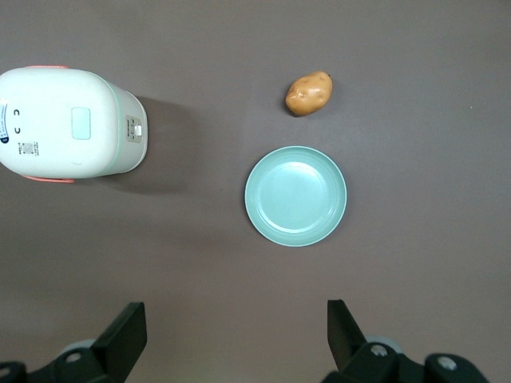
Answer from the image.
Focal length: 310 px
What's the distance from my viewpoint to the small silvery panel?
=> 21 inches
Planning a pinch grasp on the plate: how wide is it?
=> 8 inches
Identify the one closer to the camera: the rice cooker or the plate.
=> The rice cooker
